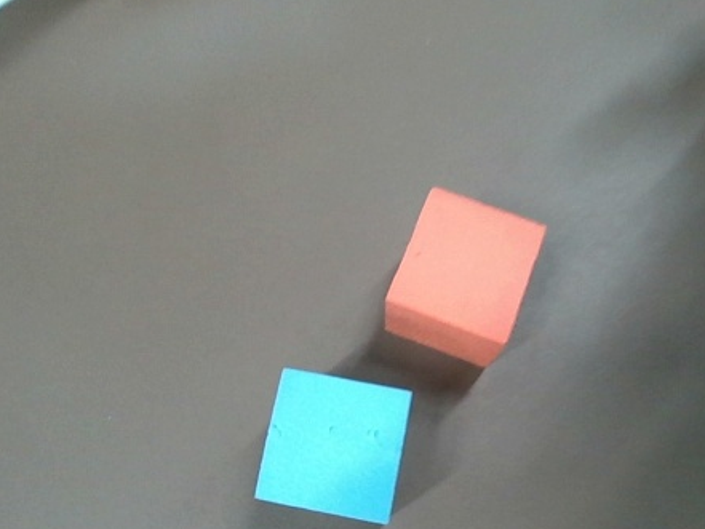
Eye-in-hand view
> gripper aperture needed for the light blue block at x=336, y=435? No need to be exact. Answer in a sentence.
It measures about 6 cm.
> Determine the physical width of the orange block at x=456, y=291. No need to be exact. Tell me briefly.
Close to 6 cm.
